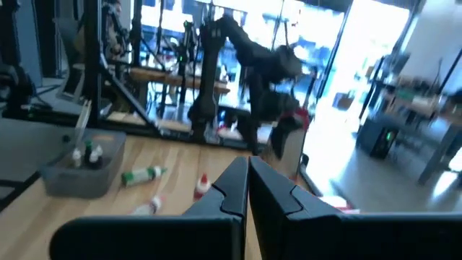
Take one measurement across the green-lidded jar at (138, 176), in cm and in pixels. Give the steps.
Actual size ≈ 12.0 cm
Endpoints: (121, 180), (166, 170)
Size in pixels = √((166 − 121)² + (180 − 170)²) = 46 px
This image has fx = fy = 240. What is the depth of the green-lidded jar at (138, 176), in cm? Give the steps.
Depth = focal length × actual size ÷ size in pixels = 240 × 12.0 ÷ 46 = 62.6 cm
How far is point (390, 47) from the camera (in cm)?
444.6
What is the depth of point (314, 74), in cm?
478.4
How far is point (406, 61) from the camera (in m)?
3.70
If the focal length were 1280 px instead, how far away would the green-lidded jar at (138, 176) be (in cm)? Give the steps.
Depth = focal length × actual size ÷ size in pixels = 1280 × 12.0 ÷ 46 = 333.9 cm
